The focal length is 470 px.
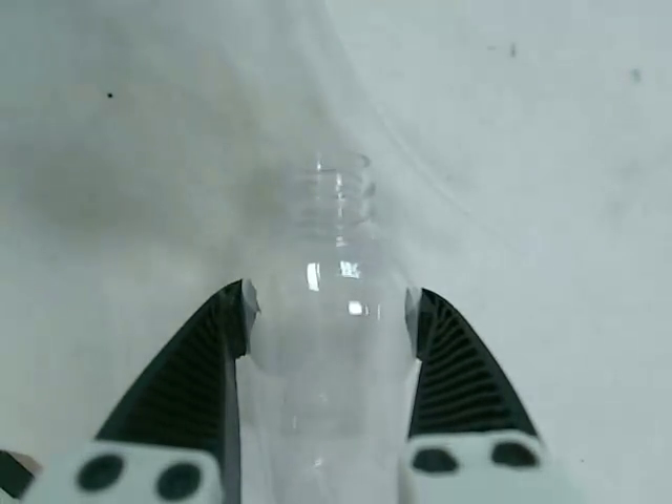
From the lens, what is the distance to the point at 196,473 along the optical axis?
0.075m

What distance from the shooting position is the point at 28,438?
17.3 centimetres

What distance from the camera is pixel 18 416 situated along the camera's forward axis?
169 mm

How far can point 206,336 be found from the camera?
110mm

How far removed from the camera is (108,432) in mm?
83

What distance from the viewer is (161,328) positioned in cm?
15.7

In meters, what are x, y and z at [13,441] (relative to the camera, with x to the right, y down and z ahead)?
(-0.122, 0.069, 0.173)

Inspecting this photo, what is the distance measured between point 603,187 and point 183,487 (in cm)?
13.7

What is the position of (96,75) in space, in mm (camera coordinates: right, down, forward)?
(-67, -48, 129)

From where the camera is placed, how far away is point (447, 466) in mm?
79

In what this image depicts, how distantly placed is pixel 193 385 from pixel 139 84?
84 millimetres

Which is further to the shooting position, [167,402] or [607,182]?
[607,182]

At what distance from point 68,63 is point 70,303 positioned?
7.4cm

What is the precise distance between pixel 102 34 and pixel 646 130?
15.3 centimetres

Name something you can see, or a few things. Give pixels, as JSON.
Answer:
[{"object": "clear bottle", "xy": [331, 336]}]

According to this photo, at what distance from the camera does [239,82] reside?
13.0 cm
